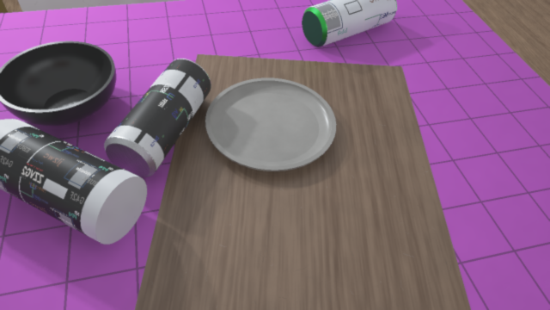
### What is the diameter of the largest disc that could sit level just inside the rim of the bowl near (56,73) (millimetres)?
111

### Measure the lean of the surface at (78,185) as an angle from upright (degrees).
70

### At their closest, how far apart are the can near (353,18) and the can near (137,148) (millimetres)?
169

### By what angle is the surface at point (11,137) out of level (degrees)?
1

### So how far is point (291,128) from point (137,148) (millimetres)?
169

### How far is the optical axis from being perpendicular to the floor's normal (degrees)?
49

